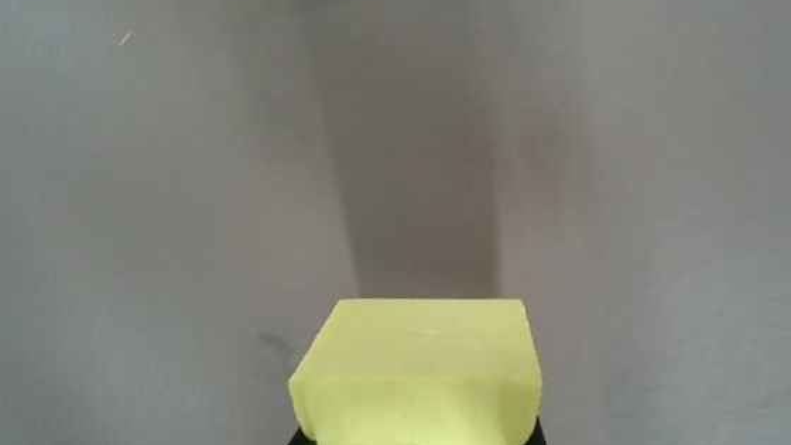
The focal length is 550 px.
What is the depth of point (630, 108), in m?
0.22
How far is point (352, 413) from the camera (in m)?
0.14
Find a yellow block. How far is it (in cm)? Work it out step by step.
Position in the image: (415, 393)
Edges: (318, 442), (523, 442)
Size in pixels = 523 - 318 = 205 px
Physical size ~ 5.3 cm
Distance = focal length * physical size / size in pixels = 550 * 5.3 / 205 = 14.2 cm
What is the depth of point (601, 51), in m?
0.21
